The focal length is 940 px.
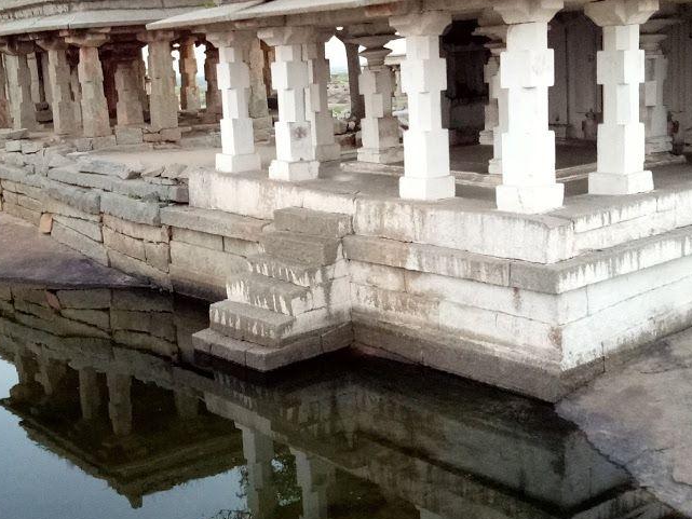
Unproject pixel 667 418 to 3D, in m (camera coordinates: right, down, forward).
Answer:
(2.03, 1.00, 6.12)

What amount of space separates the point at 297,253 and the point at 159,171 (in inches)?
149

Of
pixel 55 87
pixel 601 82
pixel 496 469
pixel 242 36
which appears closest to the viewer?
pixel 496 469

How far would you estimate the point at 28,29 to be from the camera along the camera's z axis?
1380 centimetres

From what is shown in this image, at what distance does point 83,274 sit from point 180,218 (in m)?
2.27

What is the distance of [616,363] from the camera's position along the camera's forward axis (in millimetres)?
6903

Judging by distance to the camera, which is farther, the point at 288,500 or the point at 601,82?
the point at 601,82

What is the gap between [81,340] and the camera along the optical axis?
969 cm

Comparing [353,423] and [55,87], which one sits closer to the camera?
[353,423]

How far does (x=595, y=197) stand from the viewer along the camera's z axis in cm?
729

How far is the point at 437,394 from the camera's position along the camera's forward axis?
7.21 m

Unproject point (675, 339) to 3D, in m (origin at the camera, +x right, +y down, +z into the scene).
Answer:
(2.45, 0.59, 7.19)

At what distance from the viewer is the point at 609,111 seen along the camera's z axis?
731 centimetres

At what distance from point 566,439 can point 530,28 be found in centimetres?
281

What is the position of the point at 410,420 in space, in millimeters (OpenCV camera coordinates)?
(470, 1177, 6966)

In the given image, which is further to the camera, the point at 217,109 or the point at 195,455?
the point at 217,109

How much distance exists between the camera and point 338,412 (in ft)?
23.8

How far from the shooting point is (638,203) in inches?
277

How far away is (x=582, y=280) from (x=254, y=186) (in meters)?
3.93

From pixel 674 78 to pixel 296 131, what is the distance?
413 cm

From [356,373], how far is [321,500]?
1.80m

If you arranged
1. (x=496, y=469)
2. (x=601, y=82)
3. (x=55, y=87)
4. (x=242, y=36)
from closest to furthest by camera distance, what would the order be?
(x=496, y=469) < (x=601, y=82) < (x=242, y=36) < (x=55, y=87)

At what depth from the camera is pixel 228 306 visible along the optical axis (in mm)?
8146
